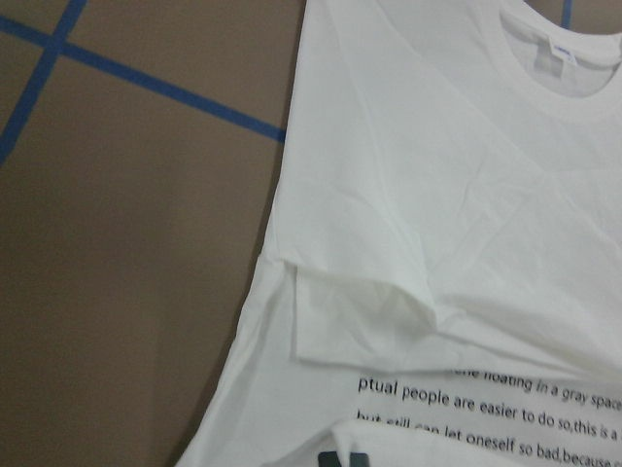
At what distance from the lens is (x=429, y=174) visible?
348mm

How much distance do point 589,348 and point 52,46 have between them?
1.447 ft

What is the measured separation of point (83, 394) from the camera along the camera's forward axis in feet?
0.86

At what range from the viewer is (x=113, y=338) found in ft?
0.90

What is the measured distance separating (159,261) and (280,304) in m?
0.08

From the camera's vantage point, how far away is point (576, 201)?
1.261 ft

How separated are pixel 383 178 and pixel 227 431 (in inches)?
7.90

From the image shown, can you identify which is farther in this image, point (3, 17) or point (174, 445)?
point (3, 17)

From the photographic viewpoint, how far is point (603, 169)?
40.2cm

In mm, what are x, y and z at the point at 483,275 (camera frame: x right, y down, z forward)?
(128, 30, 338)

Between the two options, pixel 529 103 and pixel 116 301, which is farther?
pixel 529 103

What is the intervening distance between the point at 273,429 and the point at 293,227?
0.13 meters

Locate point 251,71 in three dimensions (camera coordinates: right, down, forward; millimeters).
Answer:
(-45, -124, 340)

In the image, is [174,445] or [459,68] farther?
[459,68]

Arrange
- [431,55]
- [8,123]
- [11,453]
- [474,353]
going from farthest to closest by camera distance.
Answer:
[431,55]
[474,353]
[8,123]
[11,453]

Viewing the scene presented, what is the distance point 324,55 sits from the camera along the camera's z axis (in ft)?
1.16

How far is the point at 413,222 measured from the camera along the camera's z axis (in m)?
0.33

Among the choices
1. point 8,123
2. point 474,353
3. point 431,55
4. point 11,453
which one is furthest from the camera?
point 431,55

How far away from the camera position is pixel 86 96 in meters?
0.30

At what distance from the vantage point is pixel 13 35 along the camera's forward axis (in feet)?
0.97

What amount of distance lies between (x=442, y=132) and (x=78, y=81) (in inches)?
10.52

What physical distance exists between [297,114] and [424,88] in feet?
0.36

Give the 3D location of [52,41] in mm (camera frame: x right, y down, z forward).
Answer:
(-174, -131, 303)
